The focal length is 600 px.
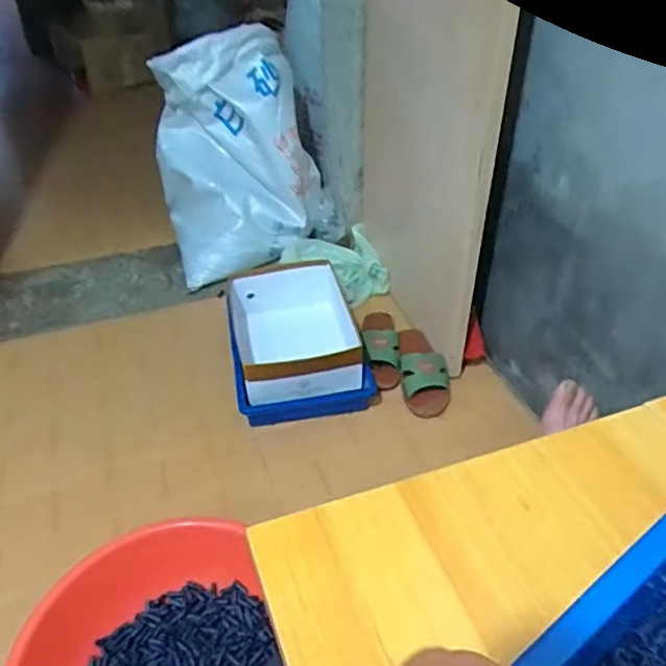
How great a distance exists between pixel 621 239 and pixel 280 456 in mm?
611

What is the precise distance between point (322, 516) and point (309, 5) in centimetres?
134.2

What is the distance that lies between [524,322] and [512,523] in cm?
75.0

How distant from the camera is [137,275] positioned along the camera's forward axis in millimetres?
1321

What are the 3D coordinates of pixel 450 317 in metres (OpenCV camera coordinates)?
(0.205, -0.026, 1.050)

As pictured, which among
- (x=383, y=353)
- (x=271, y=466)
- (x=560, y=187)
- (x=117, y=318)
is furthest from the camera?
(x=117, y=318)

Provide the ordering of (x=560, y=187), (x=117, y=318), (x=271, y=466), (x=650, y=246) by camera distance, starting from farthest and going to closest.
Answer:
(x=117, y=318) → (x=271, y=466) → (x=560, y=187) → (x=650, y=246)

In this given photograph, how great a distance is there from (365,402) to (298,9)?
93.0 cm

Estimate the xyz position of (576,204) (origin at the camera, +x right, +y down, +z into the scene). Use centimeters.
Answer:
(34.9, -18.5, 86.0)

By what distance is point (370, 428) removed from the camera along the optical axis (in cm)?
106.7

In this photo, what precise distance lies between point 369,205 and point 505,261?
1.334 ft

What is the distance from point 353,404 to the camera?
1.08 metres

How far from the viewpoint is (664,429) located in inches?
16.00

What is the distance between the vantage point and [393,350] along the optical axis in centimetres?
113.8

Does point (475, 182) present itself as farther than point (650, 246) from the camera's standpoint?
Yes

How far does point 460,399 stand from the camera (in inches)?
43.76

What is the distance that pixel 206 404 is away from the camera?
43.13 inches

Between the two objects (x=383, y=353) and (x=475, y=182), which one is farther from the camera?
(x=383, y=353)

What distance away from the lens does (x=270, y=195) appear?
137.3 cm

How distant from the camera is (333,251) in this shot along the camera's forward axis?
1434 millimetres

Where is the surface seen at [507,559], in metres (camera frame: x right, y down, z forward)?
(0.098, 0.127, 0.336)

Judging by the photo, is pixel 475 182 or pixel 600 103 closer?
pixel 600 103

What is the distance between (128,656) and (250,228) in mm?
888
